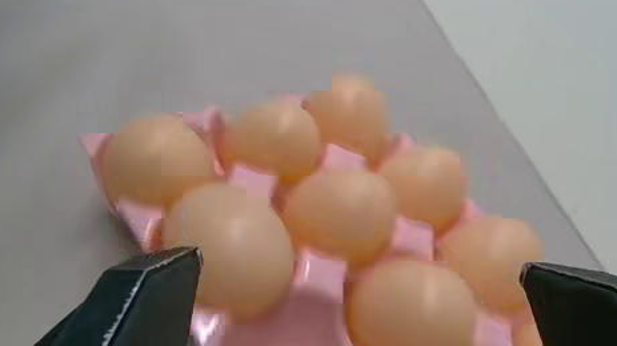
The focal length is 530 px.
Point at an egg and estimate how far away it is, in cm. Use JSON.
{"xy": [241, 238], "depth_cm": 14.6}
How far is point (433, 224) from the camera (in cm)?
20.1
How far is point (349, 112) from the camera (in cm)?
21.0
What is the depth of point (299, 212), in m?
0.174
